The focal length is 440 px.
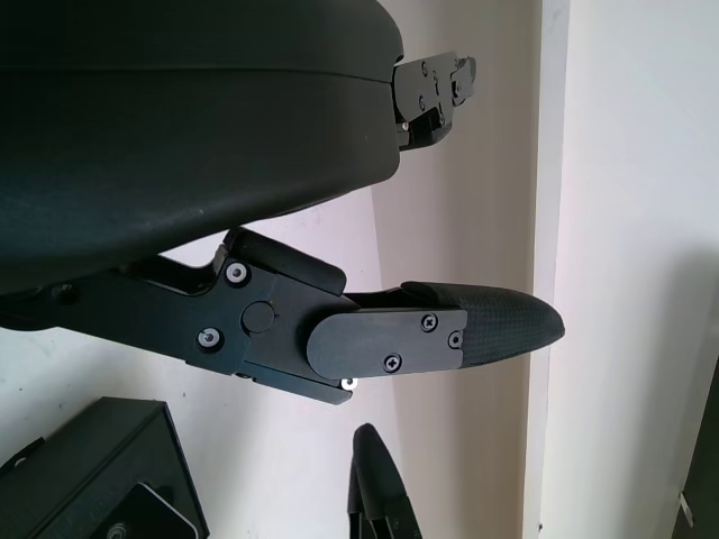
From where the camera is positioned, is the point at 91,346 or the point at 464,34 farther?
the point at 464,34

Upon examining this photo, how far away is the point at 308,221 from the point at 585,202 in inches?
12.32

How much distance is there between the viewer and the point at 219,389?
25.0 cm

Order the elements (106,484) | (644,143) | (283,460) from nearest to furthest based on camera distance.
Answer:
1. (106,484)
2. (283,460)
3. (644,143)

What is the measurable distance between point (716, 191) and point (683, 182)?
33mm

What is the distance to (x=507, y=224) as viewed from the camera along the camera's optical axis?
48.0 cm

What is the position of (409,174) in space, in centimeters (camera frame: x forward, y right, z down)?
(48.1, 5.5, -9.9)

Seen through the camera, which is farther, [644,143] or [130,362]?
[644,143]

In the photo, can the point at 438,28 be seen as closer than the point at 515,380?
Yes

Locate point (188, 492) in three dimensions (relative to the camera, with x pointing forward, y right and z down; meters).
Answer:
(0.178, -0.070, 0.092)

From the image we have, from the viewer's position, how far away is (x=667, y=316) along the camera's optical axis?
1.678 ft

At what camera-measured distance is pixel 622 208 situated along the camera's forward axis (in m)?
0.468

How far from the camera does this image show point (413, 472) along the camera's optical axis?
68.8 cm

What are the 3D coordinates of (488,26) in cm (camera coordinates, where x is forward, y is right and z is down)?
(40.3, 11.9, -22.1)

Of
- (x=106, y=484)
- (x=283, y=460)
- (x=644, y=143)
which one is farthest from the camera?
(x=644, y=143)

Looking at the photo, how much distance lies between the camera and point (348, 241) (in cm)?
42.8

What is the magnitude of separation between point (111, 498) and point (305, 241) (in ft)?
0.733

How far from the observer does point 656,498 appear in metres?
0.636

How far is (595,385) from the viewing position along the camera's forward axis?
0.572m

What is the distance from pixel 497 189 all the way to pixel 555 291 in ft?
0.503

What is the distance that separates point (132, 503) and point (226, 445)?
0.108 m

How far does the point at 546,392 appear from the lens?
0.556m

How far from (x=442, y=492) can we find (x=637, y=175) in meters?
0.538
